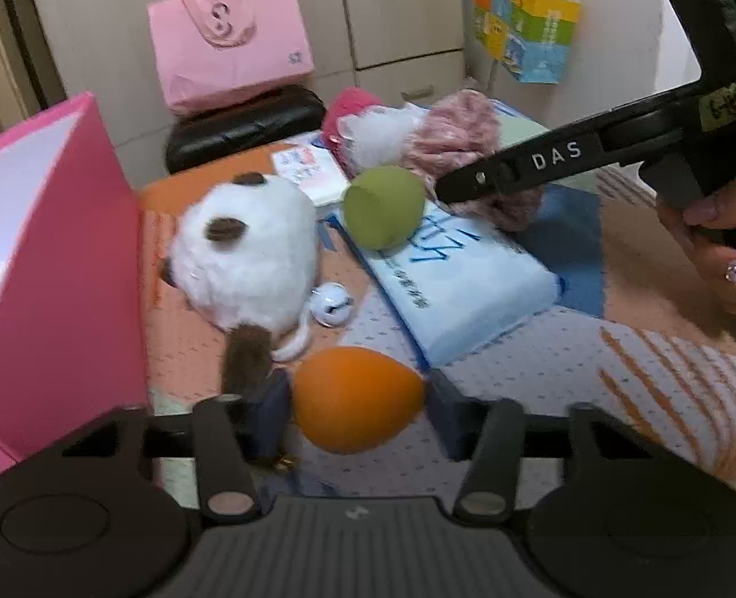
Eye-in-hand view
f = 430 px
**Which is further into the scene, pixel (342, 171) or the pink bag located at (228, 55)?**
The pink bag located at (228, 55)

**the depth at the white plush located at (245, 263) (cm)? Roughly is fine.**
18 centimeters

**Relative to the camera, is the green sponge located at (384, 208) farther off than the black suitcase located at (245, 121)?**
Nope

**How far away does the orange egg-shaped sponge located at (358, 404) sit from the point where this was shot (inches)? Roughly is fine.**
5 inches

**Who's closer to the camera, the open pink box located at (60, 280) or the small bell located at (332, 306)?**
The open pink box

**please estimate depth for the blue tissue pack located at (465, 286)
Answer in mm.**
200 millimeters

